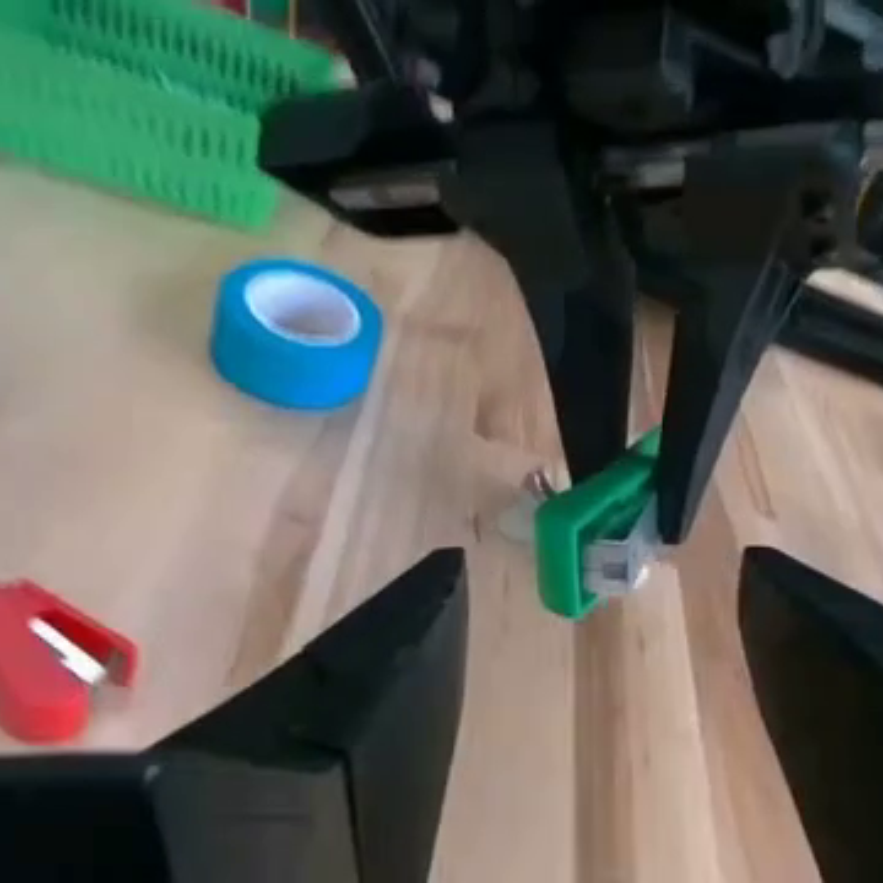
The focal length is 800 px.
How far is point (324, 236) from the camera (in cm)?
39.3
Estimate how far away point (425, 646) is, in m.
0.080
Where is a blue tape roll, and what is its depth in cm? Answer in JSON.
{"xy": [298, 322], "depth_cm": 30.8}
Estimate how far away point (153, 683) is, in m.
0.200
